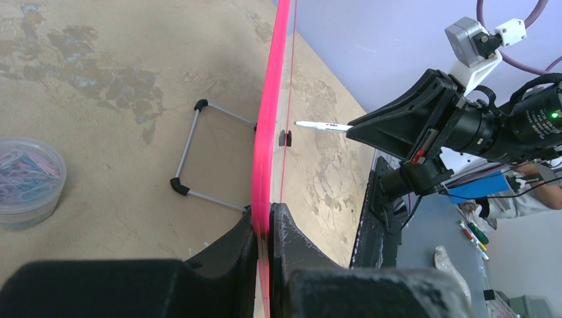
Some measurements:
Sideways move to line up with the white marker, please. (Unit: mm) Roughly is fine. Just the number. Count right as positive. 87
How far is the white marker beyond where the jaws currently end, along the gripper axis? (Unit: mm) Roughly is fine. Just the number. 200
